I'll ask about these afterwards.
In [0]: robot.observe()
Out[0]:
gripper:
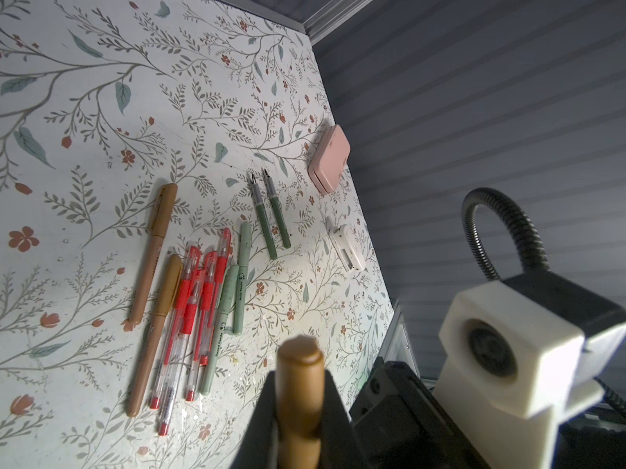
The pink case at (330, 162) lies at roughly fifty-three centimetres from the camera.
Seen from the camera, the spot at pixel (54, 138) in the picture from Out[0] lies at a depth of twenty centimetres.
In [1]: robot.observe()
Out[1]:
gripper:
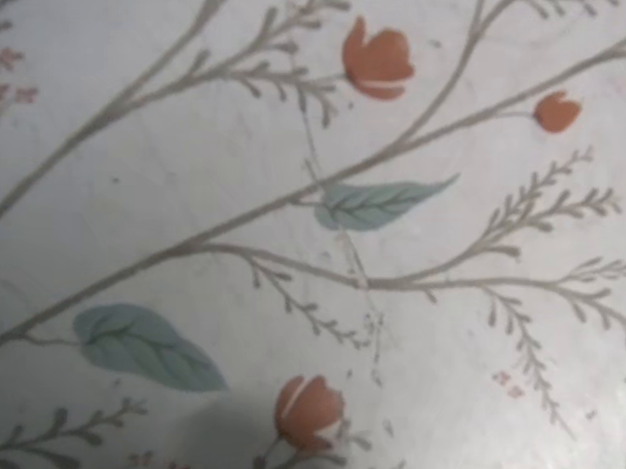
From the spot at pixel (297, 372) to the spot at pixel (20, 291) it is four centimetres.
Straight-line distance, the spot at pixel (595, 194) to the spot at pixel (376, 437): five centimetres.
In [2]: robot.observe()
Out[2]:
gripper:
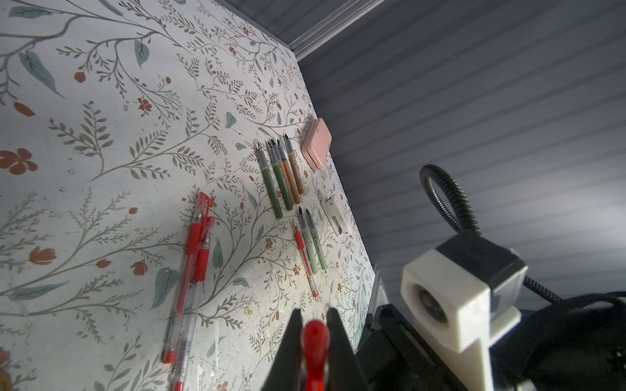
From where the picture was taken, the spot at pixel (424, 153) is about sixty-four centimetres away.
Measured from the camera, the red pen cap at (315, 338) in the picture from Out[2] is seven centimetres away.
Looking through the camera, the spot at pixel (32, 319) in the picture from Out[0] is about eighteen centimetres away.
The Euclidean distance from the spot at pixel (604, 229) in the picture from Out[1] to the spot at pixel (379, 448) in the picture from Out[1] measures five centimetres.
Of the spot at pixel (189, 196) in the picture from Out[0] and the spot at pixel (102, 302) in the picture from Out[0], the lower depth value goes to the spot at pixel (102, 302) in the picture from Out[0].
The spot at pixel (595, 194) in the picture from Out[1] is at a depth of ten centimetres.
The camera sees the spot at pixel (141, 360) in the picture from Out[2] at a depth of seventeen centimetres.
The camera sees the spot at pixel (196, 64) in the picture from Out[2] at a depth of thirty centimetres.
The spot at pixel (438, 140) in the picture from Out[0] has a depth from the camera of sixty-two centimetres.
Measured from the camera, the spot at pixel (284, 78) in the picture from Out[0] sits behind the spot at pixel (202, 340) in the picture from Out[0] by twenty-two centimetres.
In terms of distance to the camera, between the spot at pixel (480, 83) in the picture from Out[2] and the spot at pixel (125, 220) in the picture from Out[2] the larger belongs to the spot at pixel (480, 83) in the picture from Out[2].
